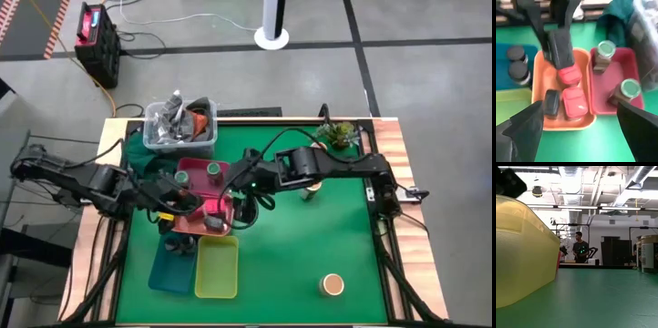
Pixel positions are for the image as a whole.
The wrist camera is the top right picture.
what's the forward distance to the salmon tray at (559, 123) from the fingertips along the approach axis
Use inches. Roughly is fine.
approx. 8 inches
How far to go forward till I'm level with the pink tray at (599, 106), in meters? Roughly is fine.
approx. 0.27 meters
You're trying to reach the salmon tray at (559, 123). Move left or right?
left
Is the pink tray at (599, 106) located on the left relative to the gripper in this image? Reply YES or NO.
NO
